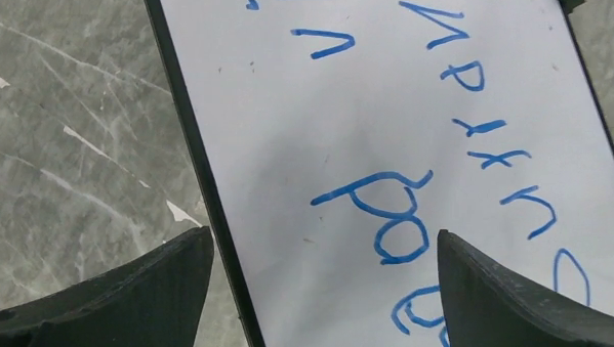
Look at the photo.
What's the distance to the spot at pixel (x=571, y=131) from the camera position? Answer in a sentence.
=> The camera is separated from the spot at pixel (x=571, y=131) by 29.4 cm.
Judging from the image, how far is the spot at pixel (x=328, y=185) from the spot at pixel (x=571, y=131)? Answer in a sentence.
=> Going straight from the spot at pixel (x=328, y=185) to the spot at pixel (x=571, y=131) covers 19.9 cm.
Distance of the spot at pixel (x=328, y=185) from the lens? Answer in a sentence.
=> From where the picture was taken, the spot at pixel (x=328, y=185) is about 20.4 cm away.
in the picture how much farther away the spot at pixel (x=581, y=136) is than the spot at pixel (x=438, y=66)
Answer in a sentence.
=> Along the depth axis, the spot at pixel (x=581, y=136) lies beyond the spot at pixel (x=438, y=66) by 4.6 cm.
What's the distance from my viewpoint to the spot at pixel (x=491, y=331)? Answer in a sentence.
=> The range from the camera to the spot at pixel (x=491, y=331) is 9.0 cm.
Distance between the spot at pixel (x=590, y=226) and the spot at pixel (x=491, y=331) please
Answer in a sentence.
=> The actual distance between the spot at pixel (x=590, y=226) and the spot at pixel (x=491, y=331) is close to 24.4 cm.
